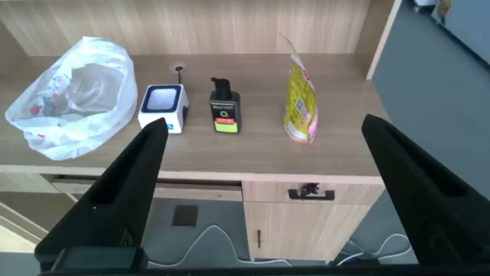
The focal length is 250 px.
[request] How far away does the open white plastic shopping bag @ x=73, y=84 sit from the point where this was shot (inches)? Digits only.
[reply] 26
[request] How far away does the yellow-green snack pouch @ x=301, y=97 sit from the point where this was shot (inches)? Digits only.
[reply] 20
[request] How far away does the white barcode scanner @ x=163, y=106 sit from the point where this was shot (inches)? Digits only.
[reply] 23
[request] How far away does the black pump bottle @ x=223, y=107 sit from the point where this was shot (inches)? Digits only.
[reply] 21
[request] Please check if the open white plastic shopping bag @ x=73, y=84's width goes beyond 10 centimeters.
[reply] Yes.
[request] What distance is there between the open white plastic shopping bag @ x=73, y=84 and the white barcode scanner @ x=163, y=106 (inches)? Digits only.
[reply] 12
